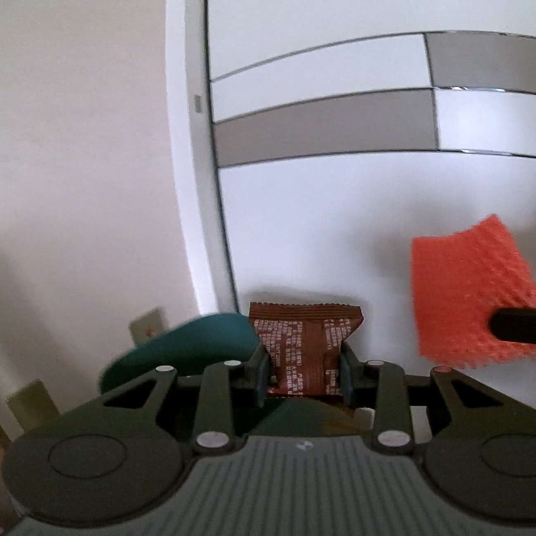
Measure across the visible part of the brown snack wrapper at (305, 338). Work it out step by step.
Actual size ≈ 3.7 cm
Endpoints: (304, 395), (306, 305)
Size in pixels = √((306 - 304)² + (395 - 305)²) = 90 px
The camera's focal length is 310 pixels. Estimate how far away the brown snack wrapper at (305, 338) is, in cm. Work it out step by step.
Depth = focal length × actual size / size in pixels = 310 × 3.7 / 90 = 12.7 cm
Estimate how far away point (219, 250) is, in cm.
70.1
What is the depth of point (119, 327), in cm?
56.2
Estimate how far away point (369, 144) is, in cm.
47.7
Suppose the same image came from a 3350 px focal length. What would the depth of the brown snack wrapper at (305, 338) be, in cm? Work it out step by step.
Depth = focal length × actual size / size in pixels = 3350 × 3.7 / 90 = 137.7 cm
